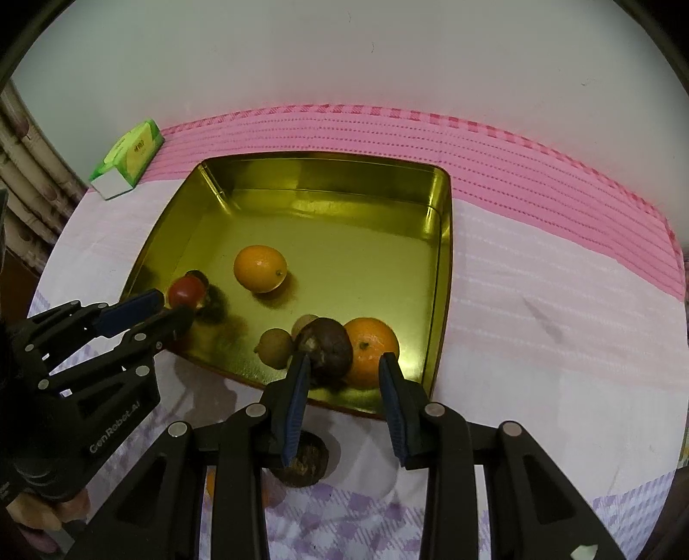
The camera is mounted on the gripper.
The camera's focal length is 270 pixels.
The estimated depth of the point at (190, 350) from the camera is 18.8 centimeters.
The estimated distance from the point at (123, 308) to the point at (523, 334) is 27.9 centimeters.
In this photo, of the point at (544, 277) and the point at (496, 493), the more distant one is the point at (544, 277).
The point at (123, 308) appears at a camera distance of 12.6 centimeters.
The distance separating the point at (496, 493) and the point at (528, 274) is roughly 19.0 centimeters.
